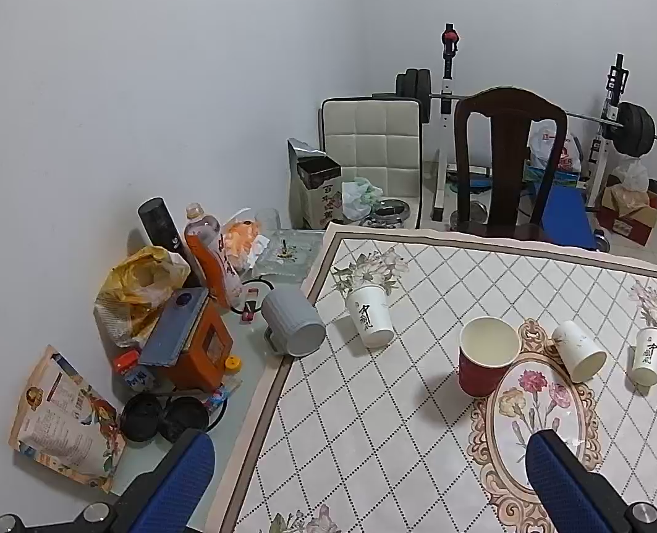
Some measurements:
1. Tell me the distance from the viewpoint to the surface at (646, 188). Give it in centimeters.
I'd say 162.1 centimeters.
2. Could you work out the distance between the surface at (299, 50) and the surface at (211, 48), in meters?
Around 0.542 meters, point to point.
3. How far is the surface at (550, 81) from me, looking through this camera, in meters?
It's about 1.824 meters away.
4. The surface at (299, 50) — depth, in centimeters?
Looks like 120.8 centimeters.
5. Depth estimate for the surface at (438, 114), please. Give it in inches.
Depth: 82.4 inches.
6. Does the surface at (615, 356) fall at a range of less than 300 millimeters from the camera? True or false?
False
